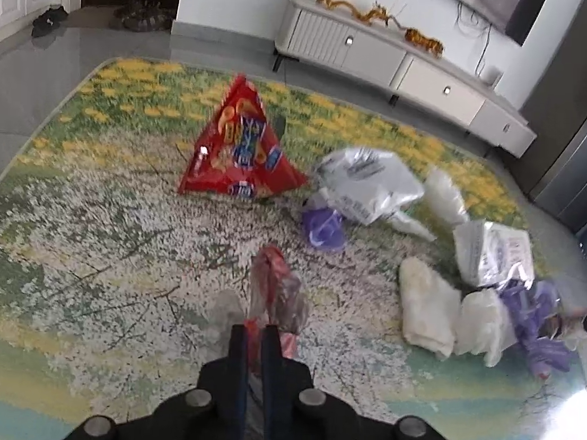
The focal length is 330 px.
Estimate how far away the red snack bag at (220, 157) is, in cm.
21.9
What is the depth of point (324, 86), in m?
1.54
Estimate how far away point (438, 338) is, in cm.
18.4
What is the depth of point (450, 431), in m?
0.16
